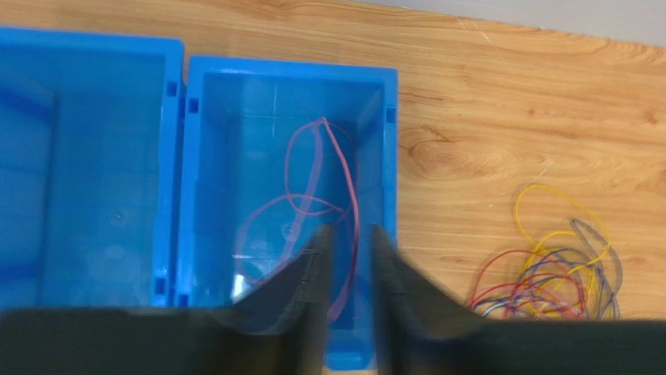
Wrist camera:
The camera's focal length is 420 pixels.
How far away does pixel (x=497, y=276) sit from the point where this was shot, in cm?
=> 42.1 centimetres
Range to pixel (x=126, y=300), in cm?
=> 38.1 centimetres
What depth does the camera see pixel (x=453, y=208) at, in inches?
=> 16.7 inches
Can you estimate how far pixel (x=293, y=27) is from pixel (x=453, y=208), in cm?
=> 24.7 centimetres
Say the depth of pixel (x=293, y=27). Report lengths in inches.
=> 16.7 inches
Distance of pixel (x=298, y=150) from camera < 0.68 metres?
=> yes
